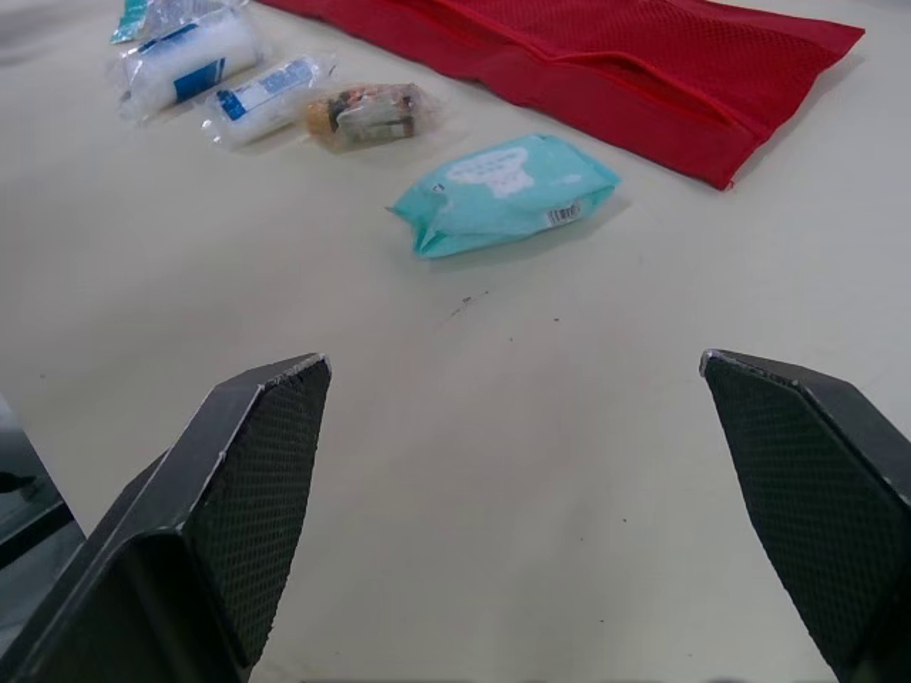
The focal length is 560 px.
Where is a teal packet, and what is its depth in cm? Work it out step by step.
Location: (527, 185)
Edges: (412, 224), (598, 162)
Size in the image = sqrt((598 - 412)^2 + (224 - 162)^2) = 196 px
Physical size ≈ 9.0 cm
Distance = focal length * physical size / size in the image = 560 * 9.0 / 196 = 25.7 cm
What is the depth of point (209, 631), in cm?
6.1
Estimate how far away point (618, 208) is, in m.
0.254
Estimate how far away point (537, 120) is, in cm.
31.1
